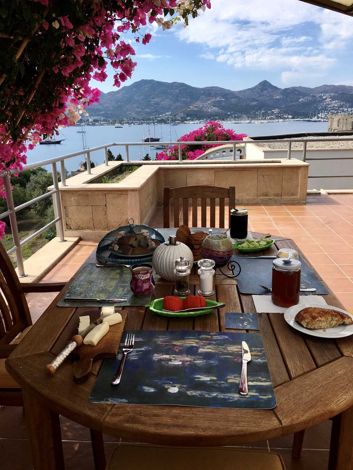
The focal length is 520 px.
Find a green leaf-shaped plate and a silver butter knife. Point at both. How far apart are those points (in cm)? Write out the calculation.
Green leaf-shaped plate: pixel (195, 313), depth ≈ 151.7 cm
Silver butter knife: pixel (95, 300), depth ≈ 165.3 cm
Gap across the image ≈ 31.3 cm
Depth gap = 165.3 − 151.7 = 13.6 cm
Distance = √(gap across the image² + depth gap²) = √(31.3² + 13.6²) = 34.1 cm
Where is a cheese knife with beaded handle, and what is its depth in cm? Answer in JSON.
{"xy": [70, 347], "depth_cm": 133.4}
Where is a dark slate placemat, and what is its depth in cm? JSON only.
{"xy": [188, 370], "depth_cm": 128.4}
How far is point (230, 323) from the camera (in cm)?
149.1
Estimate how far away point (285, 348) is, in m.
1.371
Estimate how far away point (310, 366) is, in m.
1.300
